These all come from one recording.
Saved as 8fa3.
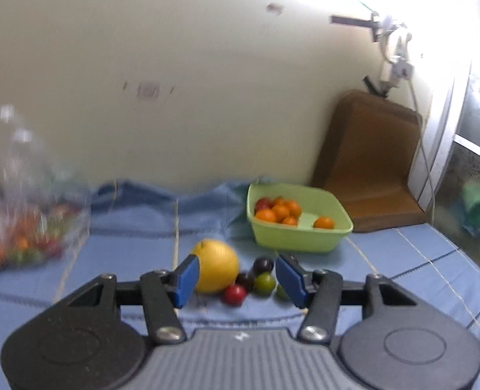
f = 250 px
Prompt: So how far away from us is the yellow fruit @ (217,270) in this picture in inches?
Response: 10.6

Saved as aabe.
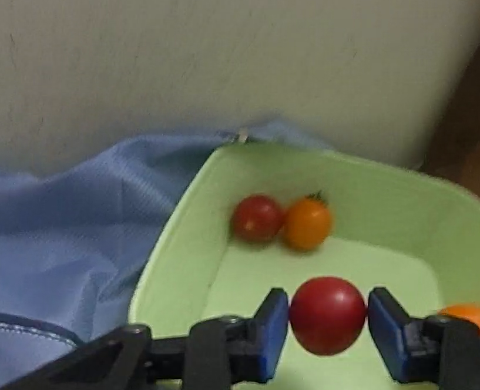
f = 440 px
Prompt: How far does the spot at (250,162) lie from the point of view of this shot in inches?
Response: 10.3

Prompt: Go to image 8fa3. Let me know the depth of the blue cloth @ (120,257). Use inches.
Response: 12.6

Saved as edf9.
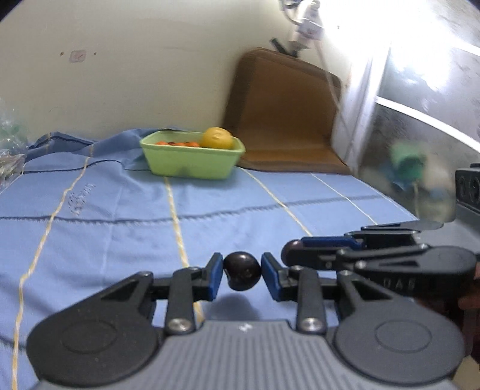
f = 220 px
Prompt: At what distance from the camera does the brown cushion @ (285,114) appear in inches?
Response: 20.9

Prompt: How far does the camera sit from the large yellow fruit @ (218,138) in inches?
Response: 16.0

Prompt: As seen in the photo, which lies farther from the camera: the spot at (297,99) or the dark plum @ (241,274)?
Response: spot at (297,99)

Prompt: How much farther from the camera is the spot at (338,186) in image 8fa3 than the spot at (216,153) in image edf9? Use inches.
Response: 8.2

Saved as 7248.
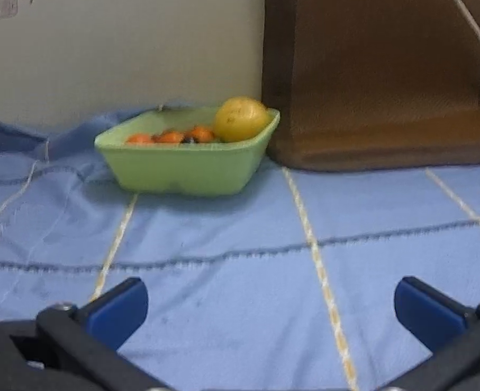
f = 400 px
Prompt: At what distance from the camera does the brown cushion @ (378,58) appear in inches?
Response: 18.9

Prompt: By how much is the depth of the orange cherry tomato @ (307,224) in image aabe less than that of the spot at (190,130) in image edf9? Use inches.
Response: 8.9

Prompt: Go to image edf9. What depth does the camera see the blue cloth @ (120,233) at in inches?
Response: 8.0

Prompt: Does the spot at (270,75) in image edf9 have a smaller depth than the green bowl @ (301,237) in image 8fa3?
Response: No

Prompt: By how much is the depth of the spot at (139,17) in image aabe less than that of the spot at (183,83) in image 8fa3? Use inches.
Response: 5.9

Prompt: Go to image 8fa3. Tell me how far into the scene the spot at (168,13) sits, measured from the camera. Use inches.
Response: 11.7

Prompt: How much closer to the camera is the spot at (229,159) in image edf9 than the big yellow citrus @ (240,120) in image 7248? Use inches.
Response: 3.1

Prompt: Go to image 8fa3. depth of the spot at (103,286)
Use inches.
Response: 3.2

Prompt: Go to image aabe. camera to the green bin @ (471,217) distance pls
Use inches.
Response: 9.3

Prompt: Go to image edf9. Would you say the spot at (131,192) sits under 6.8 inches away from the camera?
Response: No

